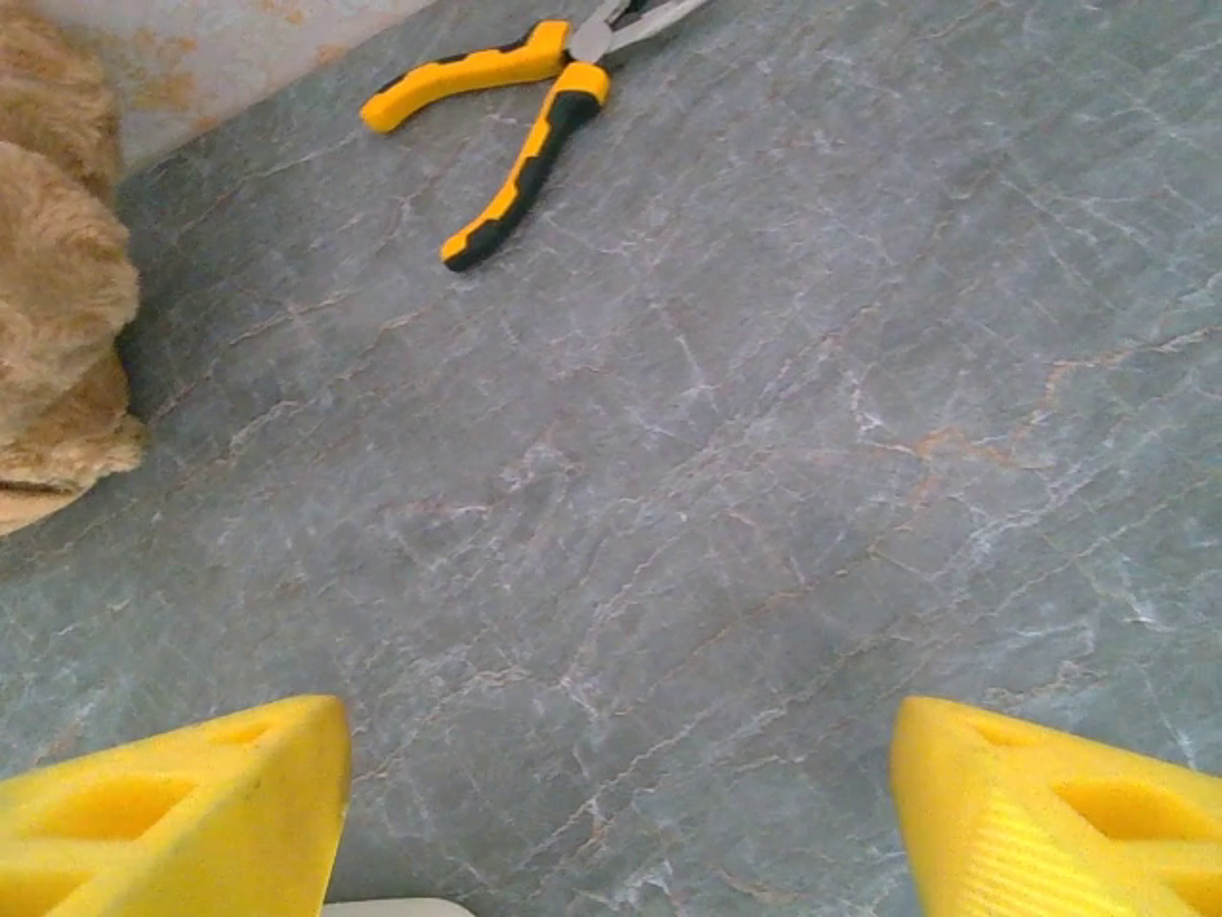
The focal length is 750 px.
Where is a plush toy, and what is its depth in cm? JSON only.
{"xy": [58, 342], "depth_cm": 24.0}
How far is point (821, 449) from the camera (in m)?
0.26
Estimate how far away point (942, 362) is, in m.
0.26
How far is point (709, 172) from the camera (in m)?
0.28
